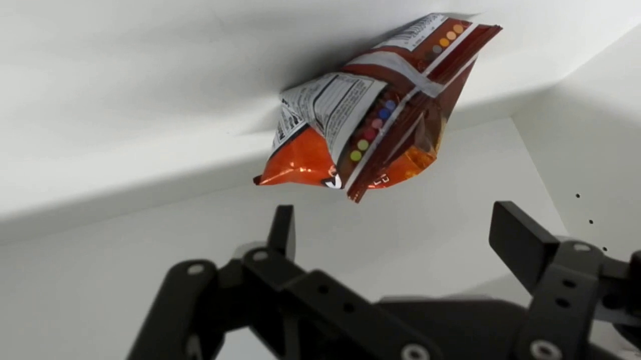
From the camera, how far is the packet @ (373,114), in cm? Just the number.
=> 18.4
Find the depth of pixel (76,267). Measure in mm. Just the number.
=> 363
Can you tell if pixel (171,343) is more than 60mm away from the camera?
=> yep
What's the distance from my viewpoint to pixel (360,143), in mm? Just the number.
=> 184
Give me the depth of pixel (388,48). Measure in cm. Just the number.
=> 20.4
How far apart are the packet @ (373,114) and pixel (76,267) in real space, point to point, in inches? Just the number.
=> 13.6
